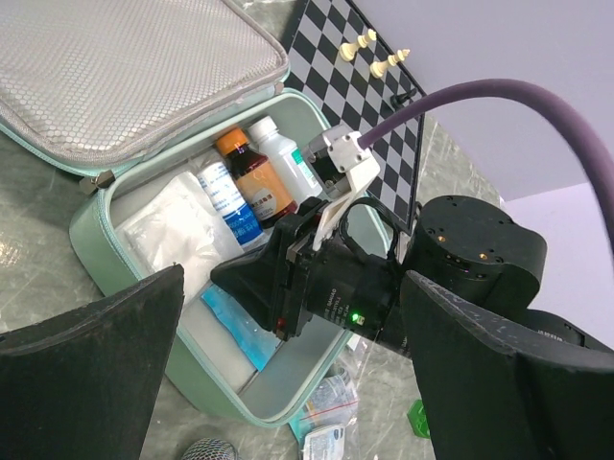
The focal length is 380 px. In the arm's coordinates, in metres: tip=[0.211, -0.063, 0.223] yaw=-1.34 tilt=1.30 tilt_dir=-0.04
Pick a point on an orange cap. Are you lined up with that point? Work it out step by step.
Orange cap: at (233, 139)
Spot straight below the gripper: (110, 310)
Offset right in the picture ~ 0.072 m
Offset up in the picture ~ 0.166 m
Picture right, in the arm's axes = (cos(yaw), sin(yaw)) = (cos(-1.34), sin(-1.34)) = (0.229, -0.973)
Picture up, in the arm's axes = (-sin(yaw), cos(yaw)) = (0.973, 0.229)
Move = offset right * picture right + offset up * picture up = 0.072 * (0.229, -0.973) + 0.166 * (0.973, 0.229) = (0.178, -0.032) m
Target = tip + move = (0.211, -0.063) + (0.178, -0.032) = (0.389, -0.095) m
Distance to move = sqrt(0.178**2 + (-0.032)**2) = 0.181 m
Lined up (within 0.02 m)? 0.181 >= 0.02, so no
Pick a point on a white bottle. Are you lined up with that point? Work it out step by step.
White bottle: at (282, 150)
Spot straight below the gripper: (110, 310)
Offset right in the picture ~ 0.125 m
Offset up in the picture ~ 0.171 m
Picture right, in the arm's axes = (cos(yaw), sin(yaw)) = (cos(-1.34), sin(-1.34)) = (0.229, -0.973)
Picture up, in the arm's axes = (-sin(yaw), cos(yaw)) = (0.973, 0.229)
Move = offset right * picture right + offset up * picture up = 0.125 * (0.229, -0.973) + 0.171 * (0.973, 0.229) = (0.195, -0.082) m
Target = tip + move = (0.211, -0.063) + (0.195, -0.082) = (0.406, -0.145) m
Distance to move = sqrt(0.195**2 + (-0.082)**2) = 0.212 m
Lined up (within 0.02 m)? 0.212 >= 0.02, so no
